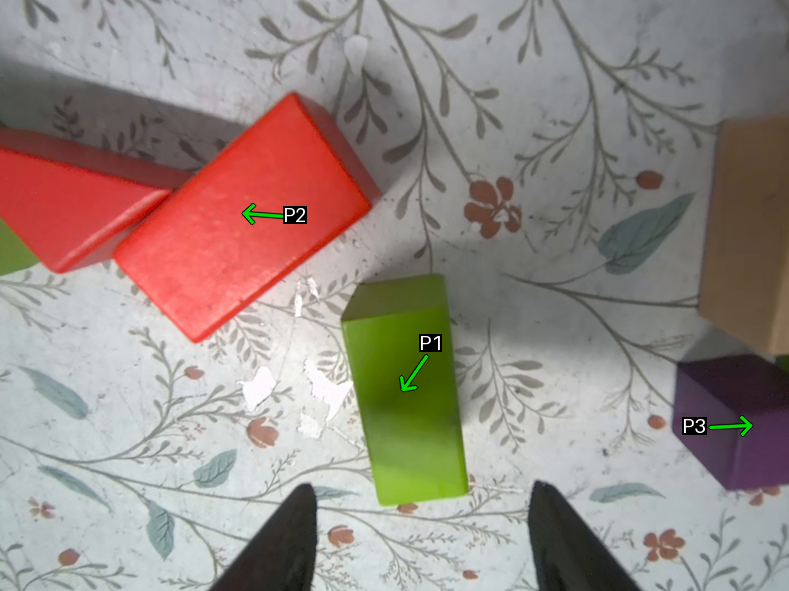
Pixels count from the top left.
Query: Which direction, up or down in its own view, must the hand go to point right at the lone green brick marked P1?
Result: up
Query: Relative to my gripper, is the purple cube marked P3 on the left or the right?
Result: right
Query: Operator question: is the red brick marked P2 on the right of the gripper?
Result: no
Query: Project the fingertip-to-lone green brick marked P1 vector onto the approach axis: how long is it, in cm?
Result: 1.9
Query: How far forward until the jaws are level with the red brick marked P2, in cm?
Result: 2.4
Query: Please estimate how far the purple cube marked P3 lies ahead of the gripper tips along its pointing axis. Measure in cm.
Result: 2.1
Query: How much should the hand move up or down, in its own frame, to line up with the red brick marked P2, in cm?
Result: 6.5 up
